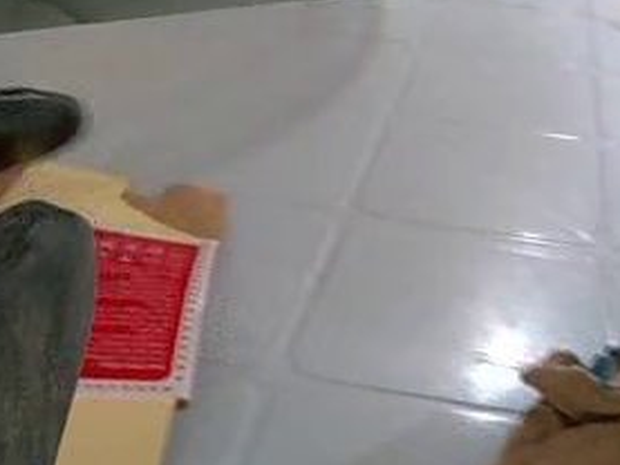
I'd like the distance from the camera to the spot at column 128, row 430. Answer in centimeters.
25.7cm.

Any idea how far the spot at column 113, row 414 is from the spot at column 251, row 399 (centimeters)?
I'd say 4.2cm.

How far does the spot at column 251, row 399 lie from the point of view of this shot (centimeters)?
27.8cm, roughly.

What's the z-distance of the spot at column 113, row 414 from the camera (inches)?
Roughly 10.2in from the viewpoint.

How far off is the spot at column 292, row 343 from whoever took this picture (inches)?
It's about 11.9in away.

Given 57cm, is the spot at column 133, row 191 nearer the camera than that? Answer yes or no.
yes

